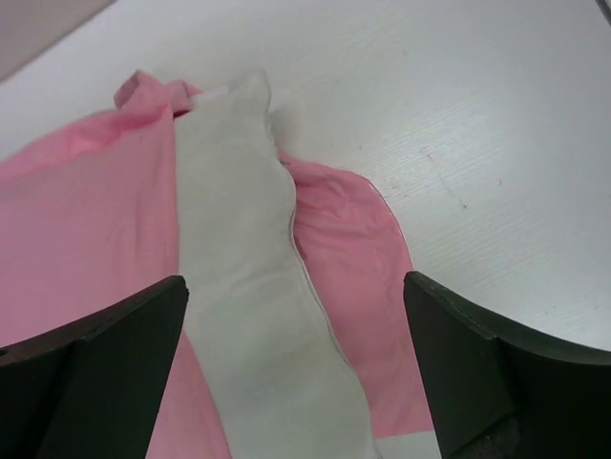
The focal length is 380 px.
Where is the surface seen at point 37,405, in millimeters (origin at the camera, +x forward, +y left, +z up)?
(68, 49, -32)

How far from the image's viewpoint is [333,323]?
0.374 metres

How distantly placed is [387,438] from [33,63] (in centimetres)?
58.6

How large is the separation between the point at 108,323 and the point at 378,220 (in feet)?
0.979

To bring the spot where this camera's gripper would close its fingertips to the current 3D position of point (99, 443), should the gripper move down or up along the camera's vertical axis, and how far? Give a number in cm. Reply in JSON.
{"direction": "down", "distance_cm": 3.0}

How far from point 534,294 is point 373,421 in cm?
19.2

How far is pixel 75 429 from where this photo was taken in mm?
79

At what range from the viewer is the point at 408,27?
36.2 centimetres

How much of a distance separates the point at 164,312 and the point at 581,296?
354mm

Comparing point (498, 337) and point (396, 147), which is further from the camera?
point (396, 147)

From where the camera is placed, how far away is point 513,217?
1.117 feet

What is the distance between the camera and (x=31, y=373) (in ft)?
0.219

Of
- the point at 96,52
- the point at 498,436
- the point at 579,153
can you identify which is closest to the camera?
the point at 498,436

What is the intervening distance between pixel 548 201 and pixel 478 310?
29.2 cm

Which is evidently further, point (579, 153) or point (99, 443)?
point (579, 153)

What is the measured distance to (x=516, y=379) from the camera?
0.069 m

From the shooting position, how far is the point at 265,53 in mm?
392

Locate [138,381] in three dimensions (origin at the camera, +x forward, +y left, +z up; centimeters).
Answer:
(10.7, 4.8, -4.3)

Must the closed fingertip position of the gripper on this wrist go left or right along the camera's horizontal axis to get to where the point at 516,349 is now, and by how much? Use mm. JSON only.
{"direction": "right", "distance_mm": 47}

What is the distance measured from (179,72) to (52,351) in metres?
0.403

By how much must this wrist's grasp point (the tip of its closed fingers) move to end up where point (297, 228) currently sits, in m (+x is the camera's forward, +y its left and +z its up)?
(0.234, 0.005, 0.023)

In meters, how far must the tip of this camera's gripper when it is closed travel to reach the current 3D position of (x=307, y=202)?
0.237

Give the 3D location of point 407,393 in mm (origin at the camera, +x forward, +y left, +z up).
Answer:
(360, -96, -154)

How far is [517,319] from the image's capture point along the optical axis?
0.339 m

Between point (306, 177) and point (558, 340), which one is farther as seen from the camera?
point (306, 177)

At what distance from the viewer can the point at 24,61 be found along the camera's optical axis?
45.5cm

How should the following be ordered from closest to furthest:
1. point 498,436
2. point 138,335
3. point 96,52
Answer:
point 498,436 → point 138,335 → point 96,52
